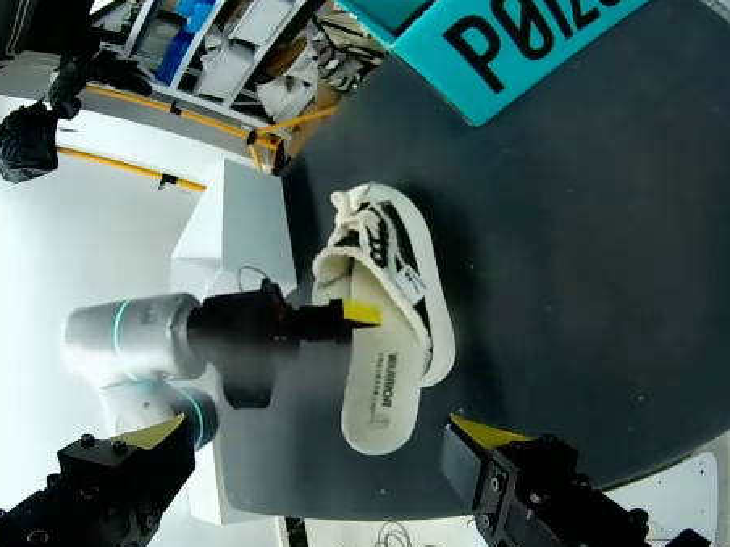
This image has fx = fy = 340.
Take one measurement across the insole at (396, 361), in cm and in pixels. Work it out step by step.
Real size ~ 6.5 cm
Endpoints: (352, 358), (422, 363)
Size in the image = sqrt((422 - 352)**2 + (363 - 358)**2) = 70 px
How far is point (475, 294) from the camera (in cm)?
31.5
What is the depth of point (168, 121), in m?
1.930
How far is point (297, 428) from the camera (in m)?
0.518
